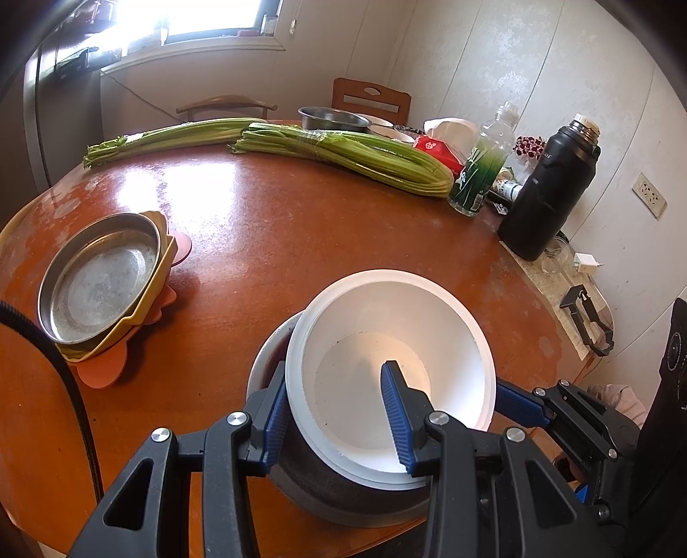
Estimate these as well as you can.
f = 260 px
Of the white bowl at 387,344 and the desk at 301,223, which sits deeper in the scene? the desk
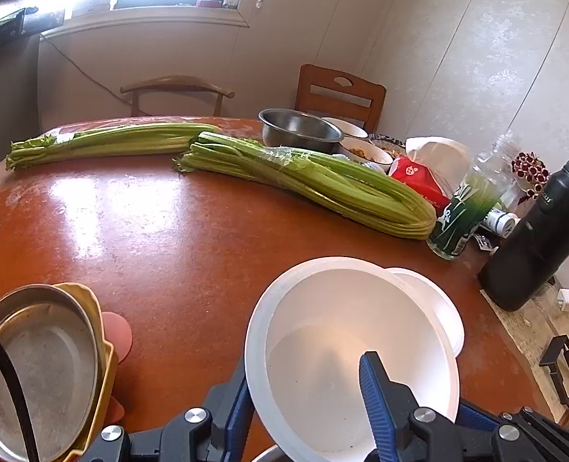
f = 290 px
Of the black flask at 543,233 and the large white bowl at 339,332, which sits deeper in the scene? the black flask
